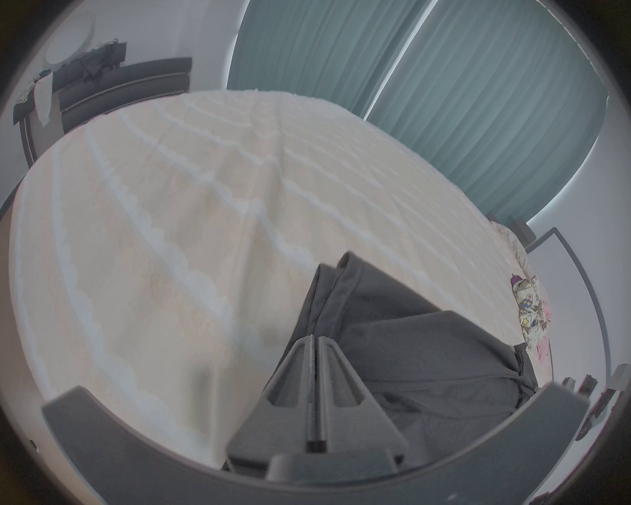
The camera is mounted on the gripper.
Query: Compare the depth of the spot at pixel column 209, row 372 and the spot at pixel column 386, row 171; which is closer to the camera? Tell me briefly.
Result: the spot at pixel column 209, row 372
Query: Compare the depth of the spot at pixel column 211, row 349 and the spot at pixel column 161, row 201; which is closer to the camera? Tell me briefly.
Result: the spot at pixel column 211, row 349
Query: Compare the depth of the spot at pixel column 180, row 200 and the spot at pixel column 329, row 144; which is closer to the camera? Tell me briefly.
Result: the spot at pixel column 180, row 200
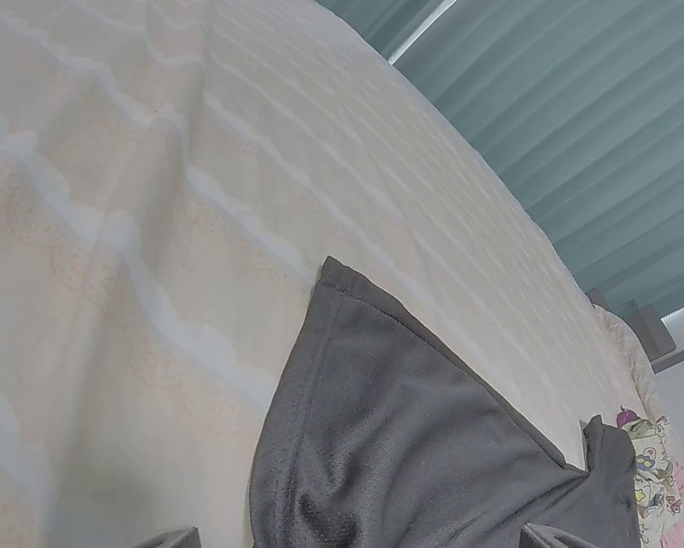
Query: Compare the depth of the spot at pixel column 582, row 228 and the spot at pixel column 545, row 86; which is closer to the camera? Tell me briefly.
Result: the spot at pixel column 545, row 86
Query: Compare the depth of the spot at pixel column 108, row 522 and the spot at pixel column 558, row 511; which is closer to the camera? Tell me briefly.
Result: the spot at pixel column 108, row 522
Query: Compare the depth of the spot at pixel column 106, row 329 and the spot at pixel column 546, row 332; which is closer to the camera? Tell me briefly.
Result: the spot at pixel column 106, row 329
